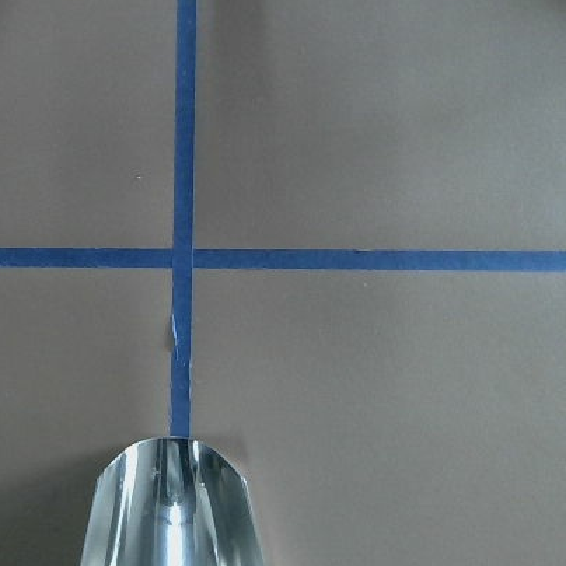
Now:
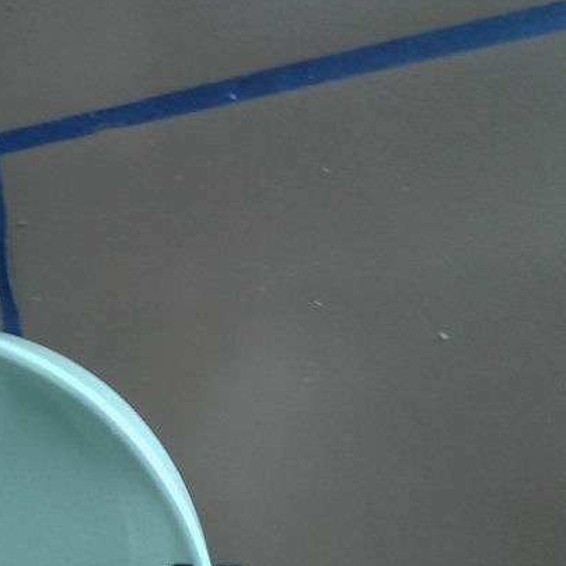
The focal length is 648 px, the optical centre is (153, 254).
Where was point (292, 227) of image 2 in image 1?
out of view
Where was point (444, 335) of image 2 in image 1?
out of view
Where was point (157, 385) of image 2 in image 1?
out of view
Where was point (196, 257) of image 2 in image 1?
out of view
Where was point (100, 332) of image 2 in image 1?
out of view
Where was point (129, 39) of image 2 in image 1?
out of view
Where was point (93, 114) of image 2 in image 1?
out of view
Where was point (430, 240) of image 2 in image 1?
out of view
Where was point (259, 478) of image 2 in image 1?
out of view
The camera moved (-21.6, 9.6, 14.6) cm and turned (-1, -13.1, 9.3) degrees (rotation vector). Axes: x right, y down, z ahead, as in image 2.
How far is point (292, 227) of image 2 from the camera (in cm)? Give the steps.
In image 1: out of view, so can't triangulate
Estimated depth ≈ 25.2 cm
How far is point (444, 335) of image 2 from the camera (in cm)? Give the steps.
In image 1: out of view, so can't triangulate
Estimated depth ≈ 23.6 cm
